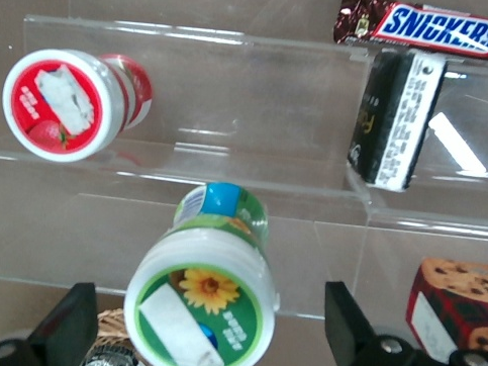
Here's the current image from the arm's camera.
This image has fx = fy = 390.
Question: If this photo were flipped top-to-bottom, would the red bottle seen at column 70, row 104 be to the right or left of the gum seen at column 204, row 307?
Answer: left

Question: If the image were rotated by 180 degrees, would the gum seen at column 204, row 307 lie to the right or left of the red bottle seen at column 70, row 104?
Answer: left

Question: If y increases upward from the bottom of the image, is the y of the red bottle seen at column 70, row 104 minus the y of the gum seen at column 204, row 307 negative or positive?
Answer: positive

